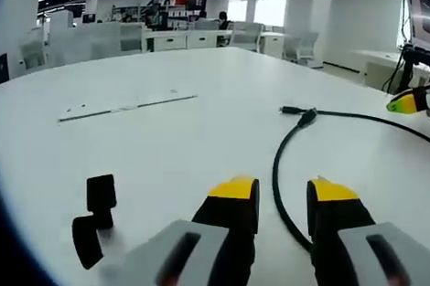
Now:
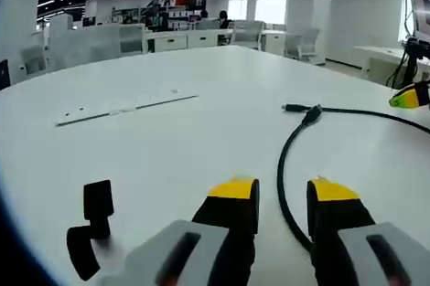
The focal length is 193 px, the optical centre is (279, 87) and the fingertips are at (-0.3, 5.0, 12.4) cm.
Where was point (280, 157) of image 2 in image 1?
[276, 158]
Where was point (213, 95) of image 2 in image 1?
[212, 96]
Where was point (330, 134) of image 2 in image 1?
[327, 137]
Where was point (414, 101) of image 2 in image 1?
[412, 107]
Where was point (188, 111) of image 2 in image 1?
[187, 111]
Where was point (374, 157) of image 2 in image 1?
[368, 160]
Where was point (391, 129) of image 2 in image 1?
[387, 133]
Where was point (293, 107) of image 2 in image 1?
[289, 109]
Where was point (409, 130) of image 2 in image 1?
[404, 134]
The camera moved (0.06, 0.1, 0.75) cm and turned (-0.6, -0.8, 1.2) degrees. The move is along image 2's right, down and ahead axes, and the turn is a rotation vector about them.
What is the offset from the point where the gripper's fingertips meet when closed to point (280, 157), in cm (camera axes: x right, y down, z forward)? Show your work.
Match in image 1: (276, 158)
Lens distortion: small
Corrected for the turn = (276, 158) rotated by (0.6, 0.8, -1.2) degrees = (280, 156)
Shift in y = 156 - 157 = -1 px, too small to triangulate
Depth by eye ≈ 19.4 cm
Right of the camera ≈ 0.2 cm
Down from the camera ≈ 7.4 cm
From the fingertips = (right, down, depth) - fingertips = (0.2, 7.4, 19.4) - (-0.3, 5.0, 12.4) = (0.5, 2.4, 7.0) cm
Between the fingers? no
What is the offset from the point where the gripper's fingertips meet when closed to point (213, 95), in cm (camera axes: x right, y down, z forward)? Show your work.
Match in image 1: (212, 96)
Lens distortion: small
Corrected for the turn = (212, 96) rotated by (0.6, 0.8, -1.2) degrees = (215, 95)
Shift in x = 215 - 213 = 2 px, too small to triangulate
Depth by eye ≈ 35.7 cm
Right of the camera ≈ -12.6 cm
Down from the camera ≈ 1.6 cm
From the fingertips = (right, down, depth) - fingertips = (-12.6, 1.6, 35.7) - (-0.3, 5.0, 12.4) = (-12.3, -3.4, 23.3) cm
Between the fingers? no
